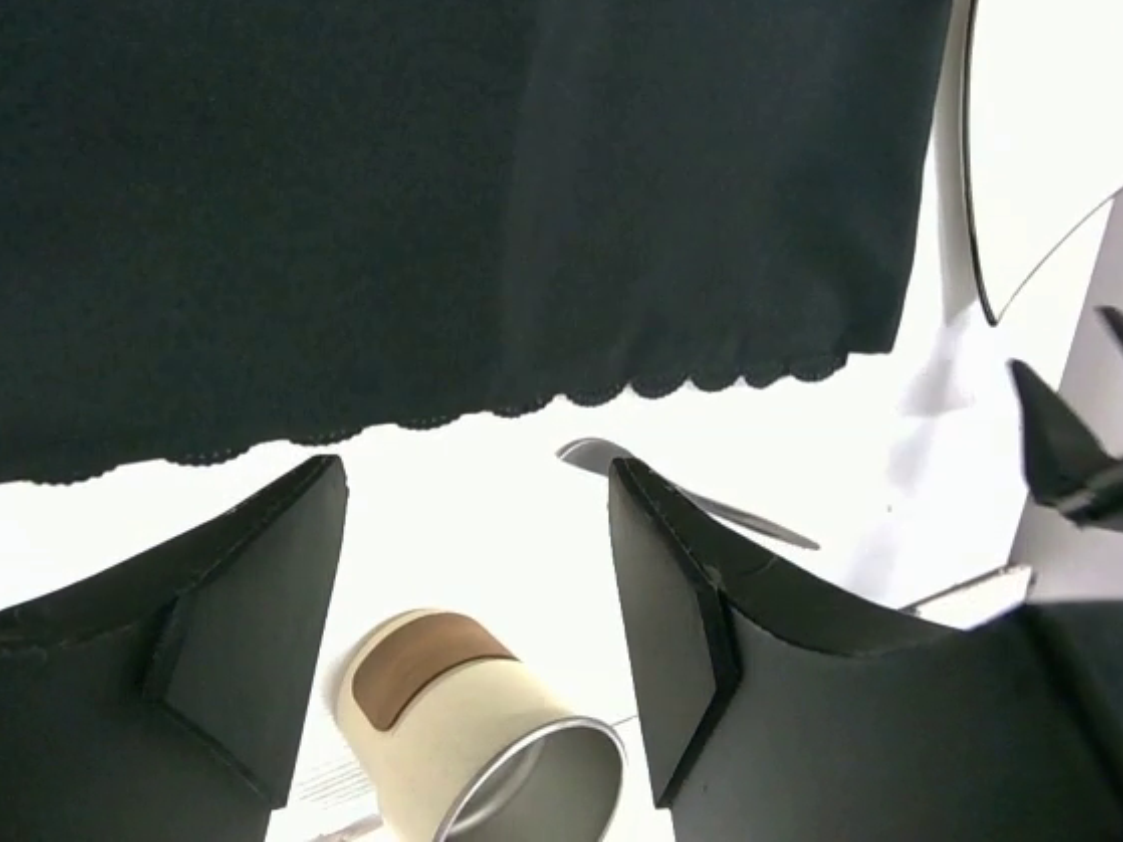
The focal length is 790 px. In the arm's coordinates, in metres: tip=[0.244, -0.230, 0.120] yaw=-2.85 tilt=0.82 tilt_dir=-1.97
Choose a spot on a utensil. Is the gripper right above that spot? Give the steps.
Utensil: at (589, 455)
Going straight down, the gripper lands at: (291, 338)
Offset right in the picture ≈ 0.121 m
Offset up in the picture ≈ -0.070 m
Picture right, in the arm's axes = (cos(yaw), sin(yaw)) = (cos(-2.85), sin(-2.85)) = (-0.958, -0.287)
Picture up, in the arm's axes = (-sin(yaw), cos(yaw)) = (0.287, -0.958)
Move = offset right · picture right + offset up · picture up = 0.121 · (-0.958, -0.287) + (-0.070) · (0.287, -0.958) = (-0.136, 0.032) m
New position = tip + move = (0.244, -0.230) + (-0.136, 0.032) = (0.108, -0.198) m
Distance to move = √((-0.136)² + 0.032²) = 0.140 m
Lined up (within 0.02 m)? 0.140 ≥ 0.02, so no
